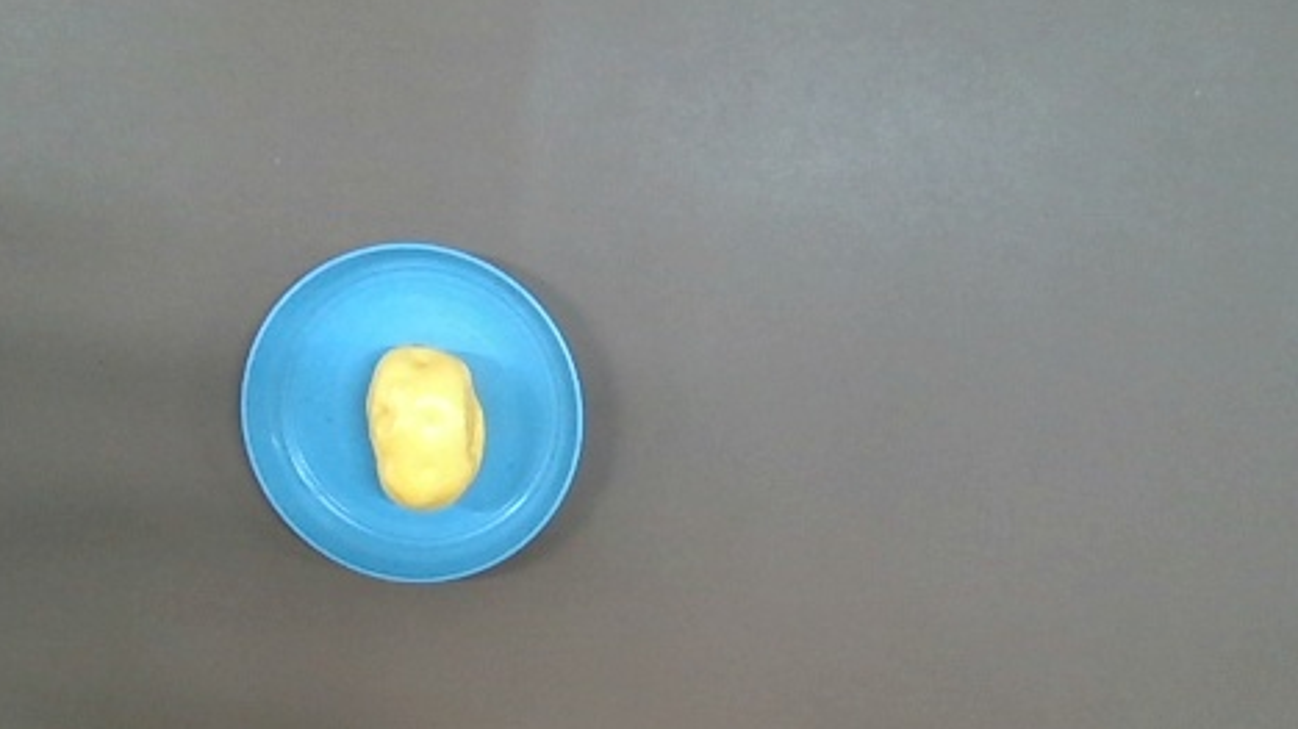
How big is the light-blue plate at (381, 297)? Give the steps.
True span: about 19.9 cm
Edges: (242, 413), (581, 413)
Span in the image = 581 - 242 = 339 px
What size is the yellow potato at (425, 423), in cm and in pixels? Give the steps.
True span: about 9.0 cm
Edges: (425, 347), (425, 508)
Span in the image = 508 - 347 = 161 px
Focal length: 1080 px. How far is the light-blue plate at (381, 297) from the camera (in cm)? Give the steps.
Depth = focal length * true span / span in the image = 1080 * 19.9 / 339 = 63.4 cm
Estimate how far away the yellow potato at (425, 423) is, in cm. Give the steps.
Depth = focal length * true span / span in the image = 1080 * 9.0 / 161 = 60.4 cm
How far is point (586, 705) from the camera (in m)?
0.68
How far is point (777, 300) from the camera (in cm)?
61.7
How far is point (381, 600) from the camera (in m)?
0.67
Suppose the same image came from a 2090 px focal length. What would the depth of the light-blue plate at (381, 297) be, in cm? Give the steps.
Depth = focal length * true span / span in the image = 2090 * 19.9 / 339 = 122.7 cm
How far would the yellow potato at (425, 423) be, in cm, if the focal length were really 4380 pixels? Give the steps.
Depth = focal length * true span / span in the image = 4380 * 9.0 / 161 = 244.8 cm
